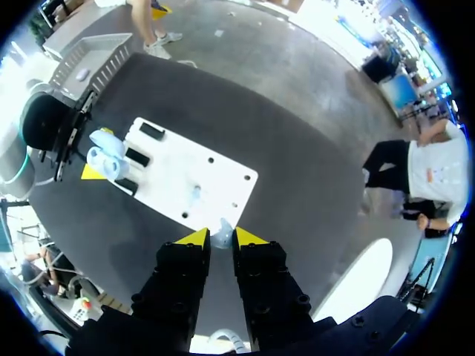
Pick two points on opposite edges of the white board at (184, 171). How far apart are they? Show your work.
Physical size ≈ 15.9 cm
Edges: (165, 215), (198, 143)
Size in the image = √((198 - 165)² + (215 - 143)²) = 79 px
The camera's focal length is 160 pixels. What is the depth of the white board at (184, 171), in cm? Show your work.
Depth = focal length · physical size / size in the image = 160 · 15.9 / 79 = 32.2 cm
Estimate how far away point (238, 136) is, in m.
0.327
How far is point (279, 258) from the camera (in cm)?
7.5
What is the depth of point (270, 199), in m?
0.322
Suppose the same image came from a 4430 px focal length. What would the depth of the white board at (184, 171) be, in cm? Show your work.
Depth = focal length · physical size / size in the image = 4430 · 15.9 / 79 = 891.6 cm
